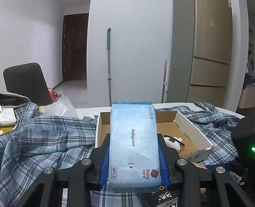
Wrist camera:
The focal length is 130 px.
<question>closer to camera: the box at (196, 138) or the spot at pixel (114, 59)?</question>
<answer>The box at (196, 138), by the look of it.</answer>
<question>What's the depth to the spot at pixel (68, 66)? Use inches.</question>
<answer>146.1 inches from the camera.</answer>
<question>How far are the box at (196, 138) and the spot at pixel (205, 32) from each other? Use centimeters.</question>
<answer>About 104.7 centimeters, straight-line.</answer>
